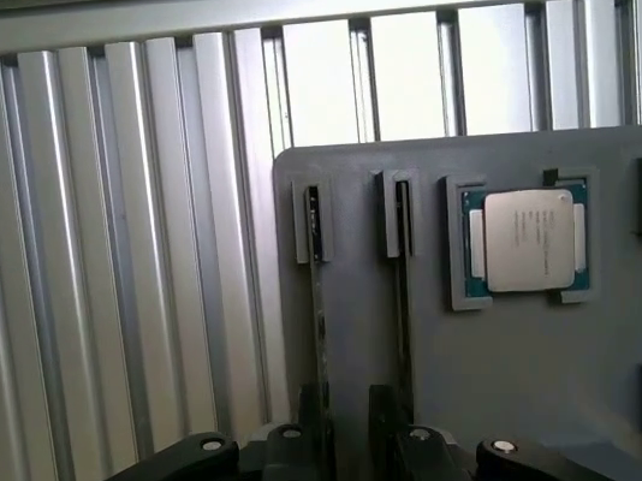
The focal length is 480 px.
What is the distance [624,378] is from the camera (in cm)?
21.6

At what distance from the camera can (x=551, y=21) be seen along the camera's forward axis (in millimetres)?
221

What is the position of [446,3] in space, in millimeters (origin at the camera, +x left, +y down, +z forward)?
(-57, -107, 219)

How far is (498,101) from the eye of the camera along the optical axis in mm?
220

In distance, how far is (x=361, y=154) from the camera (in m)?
0.212

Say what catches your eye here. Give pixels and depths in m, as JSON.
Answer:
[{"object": "grey tray", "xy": [500, 368], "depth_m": 0.215}]

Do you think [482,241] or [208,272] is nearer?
[482,241]

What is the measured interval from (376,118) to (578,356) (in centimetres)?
14.3

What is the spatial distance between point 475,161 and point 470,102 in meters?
0.029

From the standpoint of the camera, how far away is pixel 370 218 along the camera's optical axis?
213mm

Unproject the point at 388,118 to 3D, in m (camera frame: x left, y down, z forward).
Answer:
(-0.031, -0.055, 0.219)

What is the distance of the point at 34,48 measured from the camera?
217 mm

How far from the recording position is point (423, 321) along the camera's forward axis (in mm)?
213

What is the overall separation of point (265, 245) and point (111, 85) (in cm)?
10.2

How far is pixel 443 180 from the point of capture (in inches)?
8.09

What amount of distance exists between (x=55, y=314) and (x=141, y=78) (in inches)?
4.63
